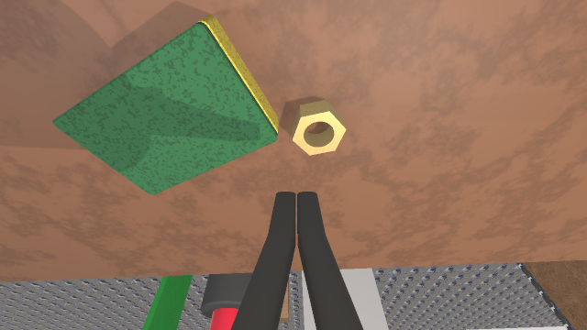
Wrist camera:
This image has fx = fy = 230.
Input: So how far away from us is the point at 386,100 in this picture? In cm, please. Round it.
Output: 16 centimeters.
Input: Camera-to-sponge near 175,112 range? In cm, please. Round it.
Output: Looks like 14 centimeters.
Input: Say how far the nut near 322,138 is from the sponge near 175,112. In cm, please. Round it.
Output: Somewhere around 10 centimeters.
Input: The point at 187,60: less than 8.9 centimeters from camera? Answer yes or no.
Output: No
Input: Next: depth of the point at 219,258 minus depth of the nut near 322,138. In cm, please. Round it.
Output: Depth difference is 13 centimeters.
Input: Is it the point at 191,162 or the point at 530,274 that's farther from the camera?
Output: The point at 530,274 is deeper.
